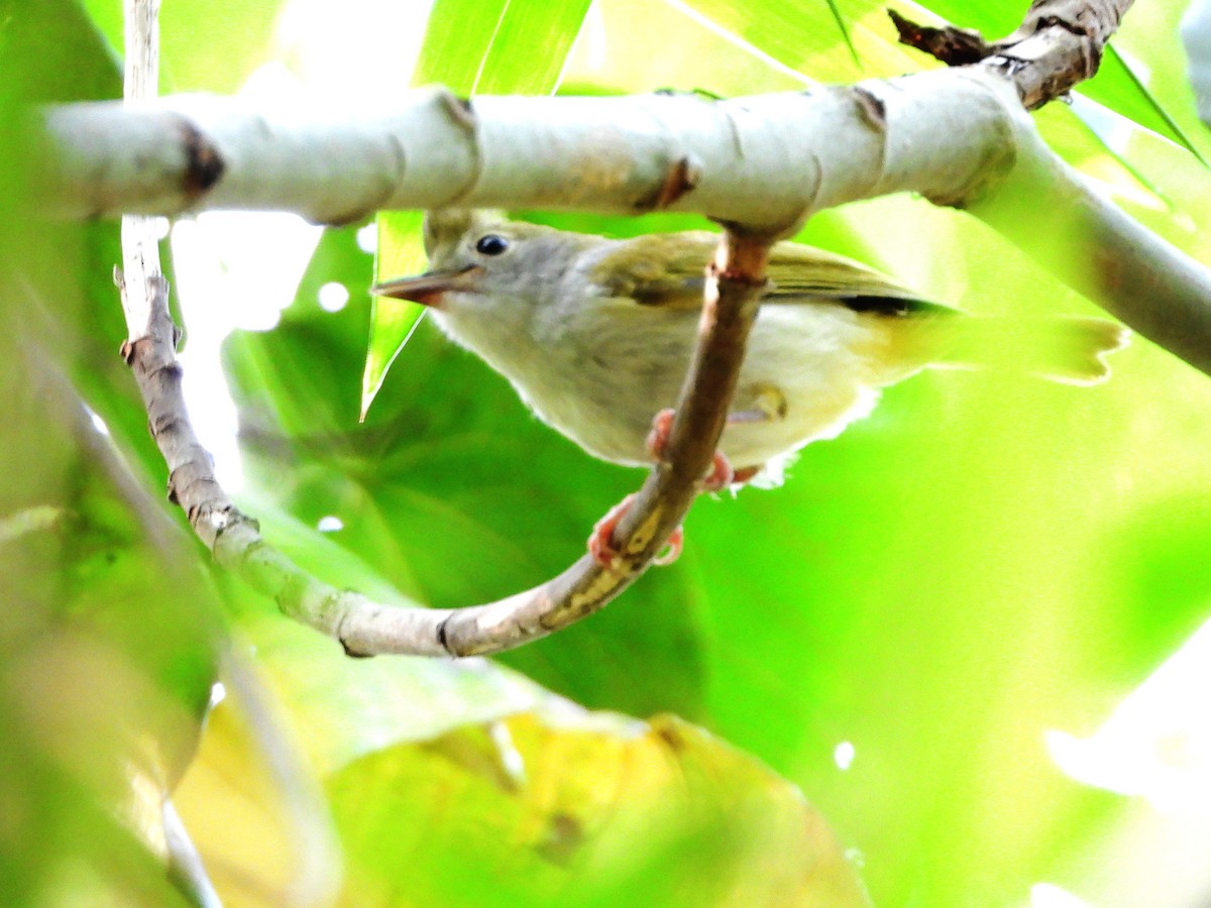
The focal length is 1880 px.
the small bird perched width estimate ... 4 centimeters
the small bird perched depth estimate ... 29 centimeters
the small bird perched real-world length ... 12 centimeters
